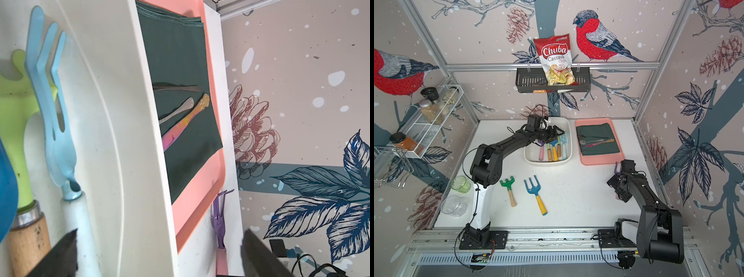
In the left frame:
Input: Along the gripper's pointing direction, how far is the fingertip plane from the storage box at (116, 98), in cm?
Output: 9.6 cm.
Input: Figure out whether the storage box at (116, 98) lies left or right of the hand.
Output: Left.
